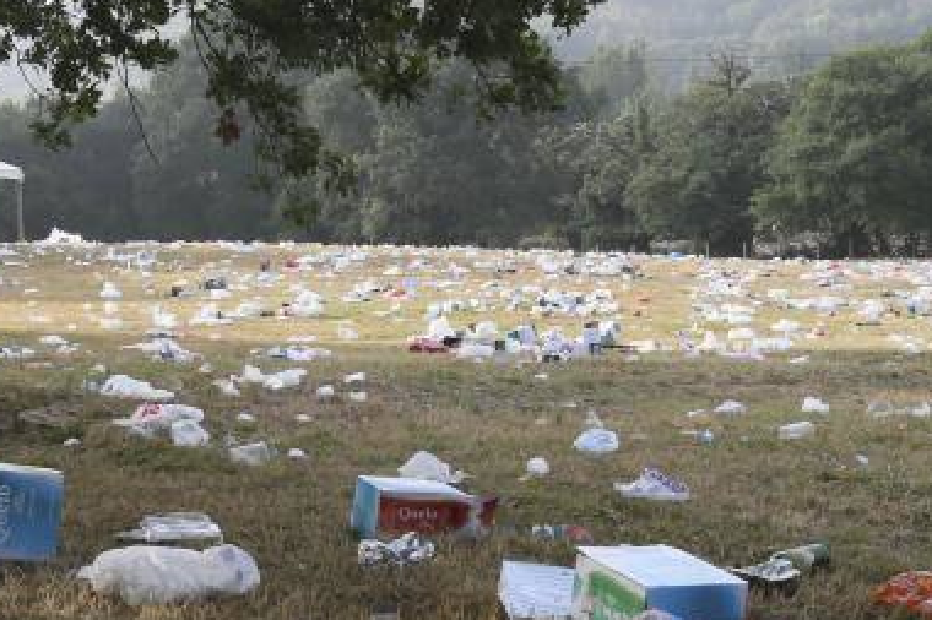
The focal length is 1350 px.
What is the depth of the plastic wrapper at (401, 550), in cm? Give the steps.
Edge pixels: (357, 556), (435, 546)
True size: about 25.0 cm
Apparent size = sqrt((435 - 357)^2 + (556 - 546)^2) = 79 px
Distance = focal length * true size / apparent size = 1350 * 25.0 / 79 = 427.2 cm
